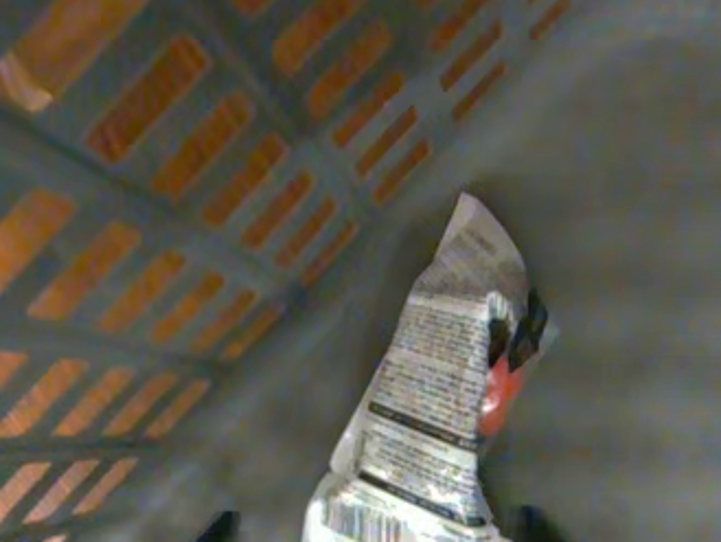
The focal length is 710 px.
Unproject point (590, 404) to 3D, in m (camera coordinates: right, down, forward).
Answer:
(0.078, 0.046, 0.238)

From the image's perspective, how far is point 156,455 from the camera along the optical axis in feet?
0.814

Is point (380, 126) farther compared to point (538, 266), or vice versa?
point (538, 266)

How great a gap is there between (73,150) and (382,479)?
0.469ft

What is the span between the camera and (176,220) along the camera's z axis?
6.40 inches

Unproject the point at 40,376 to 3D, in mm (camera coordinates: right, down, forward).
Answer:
(-73, 24, 165)

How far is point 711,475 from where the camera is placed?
0.228 meters

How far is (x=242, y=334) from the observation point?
23.3cm

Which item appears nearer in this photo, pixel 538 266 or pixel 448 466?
pixel 448 466

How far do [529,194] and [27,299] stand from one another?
0.170 m

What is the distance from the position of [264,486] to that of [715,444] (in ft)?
0.509

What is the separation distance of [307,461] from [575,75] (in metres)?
0.167

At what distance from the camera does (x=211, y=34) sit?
0.131 meters

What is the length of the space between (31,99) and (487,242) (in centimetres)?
16.6

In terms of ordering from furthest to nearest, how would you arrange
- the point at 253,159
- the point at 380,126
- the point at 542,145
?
the point at 542,145
the point at 380,126
the point at 253,159

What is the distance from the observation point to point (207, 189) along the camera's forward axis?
0.535 feet

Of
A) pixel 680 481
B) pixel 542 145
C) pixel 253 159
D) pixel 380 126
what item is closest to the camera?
pixel 253 159

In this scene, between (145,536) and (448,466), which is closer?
(448,466)

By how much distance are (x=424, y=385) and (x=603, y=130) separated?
0.368 ft

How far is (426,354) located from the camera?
221 mm

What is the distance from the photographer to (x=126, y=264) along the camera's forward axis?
160mm

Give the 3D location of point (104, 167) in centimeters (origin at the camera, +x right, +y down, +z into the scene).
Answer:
(-4.7, -1.9, 13.4)

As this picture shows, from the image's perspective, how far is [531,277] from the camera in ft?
0.812
